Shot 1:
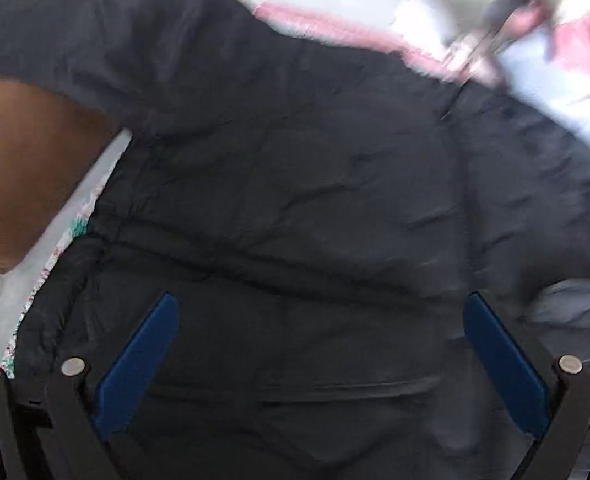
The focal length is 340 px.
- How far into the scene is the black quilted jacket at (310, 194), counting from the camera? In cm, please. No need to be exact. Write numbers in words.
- Twenty-four centimetres.
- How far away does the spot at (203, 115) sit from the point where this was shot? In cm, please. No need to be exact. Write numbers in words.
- Twenty-five centimetres.
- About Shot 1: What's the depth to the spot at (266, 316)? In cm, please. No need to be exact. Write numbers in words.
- Nineteen centimetres.
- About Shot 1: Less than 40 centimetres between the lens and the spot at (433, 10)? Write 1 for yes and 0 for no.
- 0
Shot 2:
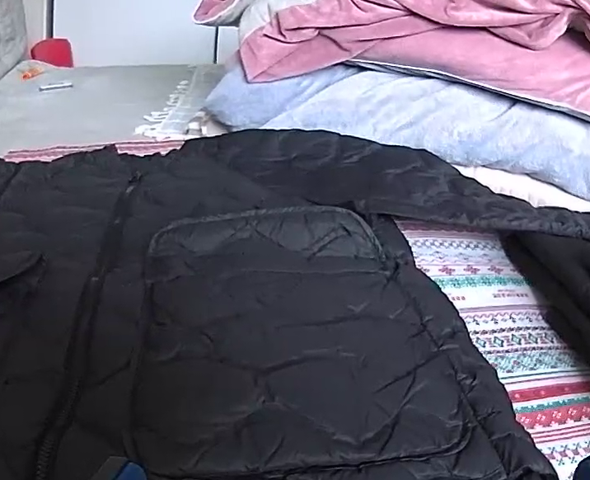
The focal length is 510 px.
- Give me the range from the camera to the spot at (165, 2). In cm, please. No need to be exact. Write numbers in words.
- Two hundred twenty-one centimetres.
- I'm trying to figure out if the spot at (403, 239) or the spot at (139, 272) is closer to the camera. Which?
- The spot at (139, 272).
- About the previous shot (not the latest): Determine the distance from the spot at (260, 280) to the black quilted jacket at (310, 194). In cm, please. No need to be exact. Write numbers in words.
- Seven centimetres.
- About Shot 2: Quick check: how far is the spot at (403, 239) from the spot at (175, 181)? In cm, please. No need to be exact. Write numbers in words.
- Twenty-six centimetres.
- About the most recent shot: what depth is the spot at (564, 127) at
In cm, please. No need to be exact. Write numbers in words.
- Sixty-four centimetres.
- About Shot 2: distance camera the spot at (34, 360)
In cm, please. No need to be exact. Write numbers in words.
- Thirty-two centimetres.
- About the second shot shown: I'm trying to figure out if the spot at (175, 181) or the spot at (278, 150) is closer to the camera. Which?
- The spot at (175, 181).
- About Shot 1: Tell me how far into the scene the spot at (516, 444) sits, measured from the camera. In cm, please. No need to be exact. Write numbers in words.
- Seventeen centimetres.
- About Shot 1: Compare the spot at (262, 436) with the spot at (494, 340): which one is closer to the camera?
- The spot at (494, 340).
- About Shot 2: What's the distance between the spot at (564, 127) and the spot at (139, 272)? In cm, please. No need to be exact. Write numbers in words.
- Fifty-eight centimetres.
